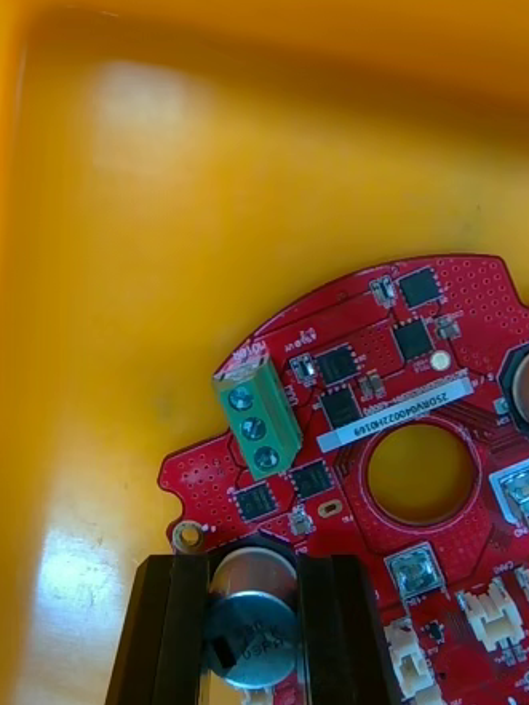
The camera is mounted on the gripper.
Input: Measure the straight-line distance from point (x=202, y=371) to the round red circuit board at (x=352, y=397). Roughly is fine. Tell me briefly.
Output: The distance is about 3 cm.
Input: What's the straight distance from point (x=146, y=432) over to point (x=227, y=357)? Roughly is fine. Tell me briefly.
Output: The distance is about 2 cm.
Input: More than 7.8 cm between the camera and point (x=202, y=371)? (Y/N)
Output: Y.
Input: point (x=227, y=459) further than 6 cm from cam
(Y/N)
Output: Y.
